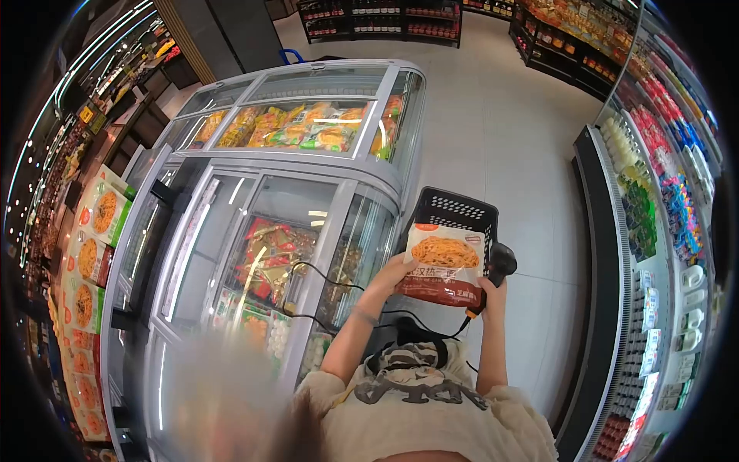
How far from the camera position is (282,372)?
0.515 metres

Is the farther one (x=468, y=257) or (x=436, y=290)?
(x=468, y=257)

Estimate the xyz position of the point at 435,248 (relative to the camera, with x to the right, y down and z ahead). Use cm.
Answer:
(14.0, 3.6, 48.9)

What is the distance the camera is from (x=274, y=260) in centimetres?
106.4

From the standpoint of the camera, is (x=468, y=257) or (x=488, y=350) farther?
(x=468, y=257)

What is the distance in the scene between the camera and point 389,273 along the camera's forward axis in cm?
45.1

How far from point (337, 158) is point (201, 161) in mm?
672

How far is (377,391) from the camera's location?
0.258 metres

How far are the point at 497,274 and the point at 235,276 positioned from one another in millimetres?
1142

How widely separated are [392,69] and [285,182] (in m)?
0.709

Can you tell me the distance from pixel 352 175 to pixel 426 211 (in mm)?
643

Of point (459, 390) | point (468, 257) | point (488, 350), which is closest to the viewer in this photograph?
point (459, 390)

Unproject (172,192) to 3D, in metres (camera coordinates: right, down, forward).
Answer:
(-0.793, -0.155, 0.699)

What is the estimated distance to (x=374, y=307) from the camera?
421 mm

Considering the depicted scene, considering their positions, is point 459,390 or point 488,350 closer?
point 459,390

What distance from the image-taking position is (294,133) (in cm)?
113.4

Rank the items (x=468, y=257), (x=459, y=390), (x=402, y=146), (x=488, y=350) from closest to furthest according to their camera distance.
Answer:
1. (x=459, y=390)
2. (x=488, y=350)
3. (x=468, y=257)
4. (x=402, y=146)

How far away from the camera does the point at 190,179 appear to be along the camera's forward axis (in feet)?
2.696

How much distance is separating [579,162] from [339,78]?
2.021 m

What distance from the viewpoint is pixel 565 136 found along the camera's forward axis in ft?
4.866

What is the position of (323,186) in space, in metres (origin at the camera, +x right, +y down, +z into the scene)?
(-0.141, -0.138, 0.718)

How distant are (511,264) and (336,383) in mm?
390

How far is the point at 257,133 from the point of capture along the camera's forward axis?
4.288ft
